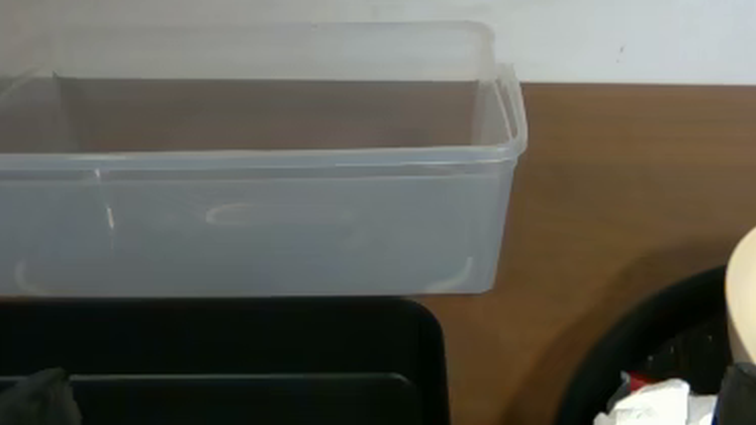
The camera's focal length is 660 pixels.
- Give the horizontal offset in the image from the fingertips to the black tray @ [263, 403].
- 6.2 centimeters left.
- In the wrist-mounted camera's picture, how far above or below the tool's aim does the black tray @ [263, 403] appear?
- Nudge it 15.4 centimeters down.
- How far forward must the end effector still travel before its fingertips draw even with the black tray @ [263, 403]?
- 14.9 centimeters or so.
